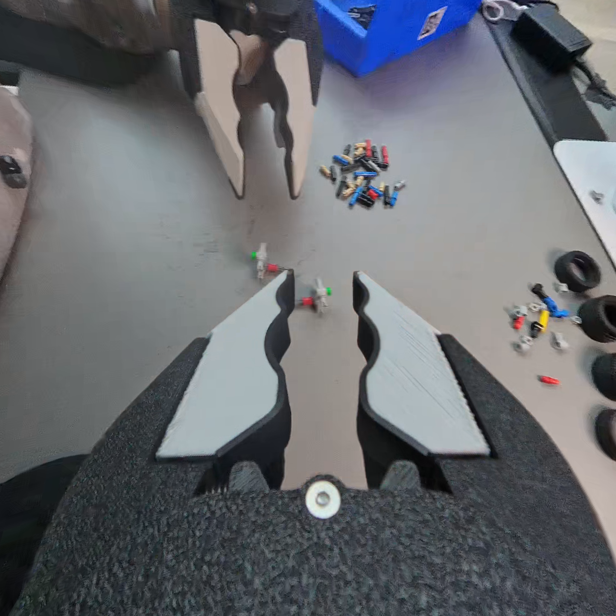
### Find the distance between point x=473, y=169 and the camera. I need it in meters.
0.337 meters

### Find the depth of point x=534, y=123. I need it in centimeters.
38.5 centimeters

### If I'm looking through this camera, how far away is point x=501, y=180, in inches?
13.3 inches

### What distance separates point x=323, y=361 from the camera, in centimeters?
23.9 centimeters

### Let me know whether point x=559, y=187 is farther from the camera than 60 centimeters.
nope

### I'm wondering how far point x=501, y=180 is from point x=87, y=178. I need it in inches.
16.5 inches

